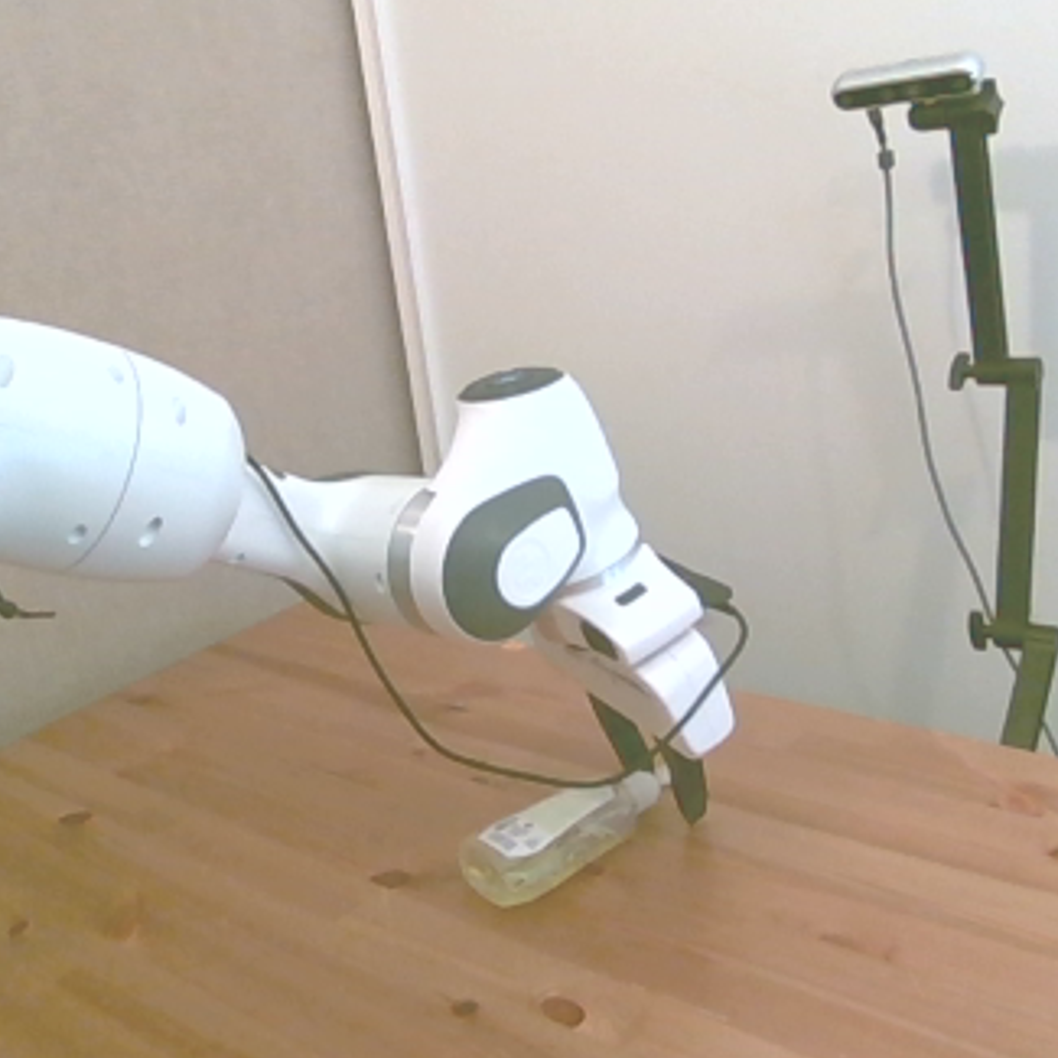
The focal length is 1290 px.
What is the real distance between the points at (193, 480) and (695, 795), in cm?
46.3
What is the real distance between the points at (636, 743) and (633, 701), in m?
0.111
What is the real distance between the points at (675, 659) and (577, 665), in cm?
13.4
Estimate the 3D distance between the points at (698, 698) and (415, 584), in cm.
19.5
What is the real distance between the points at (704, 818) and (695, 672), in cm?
15.8
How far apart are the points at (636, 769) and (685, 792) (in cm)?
8.2
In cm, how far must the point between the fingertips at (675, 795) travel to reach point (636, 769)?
3.6
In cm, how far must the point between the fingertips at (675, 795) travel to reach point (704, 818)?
4.2
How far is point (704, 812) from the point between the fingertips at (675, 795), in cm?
4.4
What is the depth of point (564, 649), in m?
0.919
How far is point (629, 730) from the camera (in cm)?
94.4
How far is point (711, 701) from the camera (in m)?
0.798
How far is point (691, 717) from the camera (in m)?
0.793
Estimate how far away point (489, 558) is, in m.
0.719
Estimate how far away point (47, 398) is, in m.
0.531
